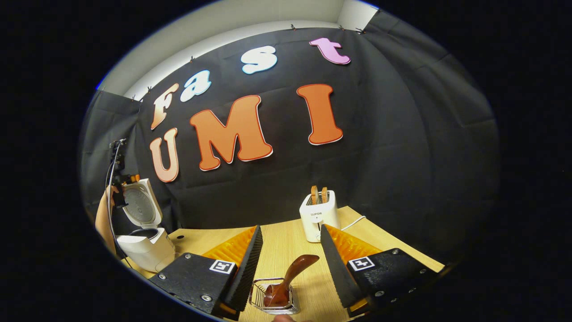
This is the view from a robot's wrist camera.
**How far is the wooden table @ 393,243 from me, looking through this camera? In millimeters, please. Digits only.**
283

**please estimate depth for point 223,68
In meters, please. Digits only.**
0.554

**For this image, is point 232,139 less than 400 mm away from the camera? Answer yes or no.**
no

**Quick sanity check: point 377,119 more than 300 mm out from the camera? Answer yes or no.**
yes

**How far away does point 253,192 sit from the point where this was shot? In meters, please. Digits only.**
0.633

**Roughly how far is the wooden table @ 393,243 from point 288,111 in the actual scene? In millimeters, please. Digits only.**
696

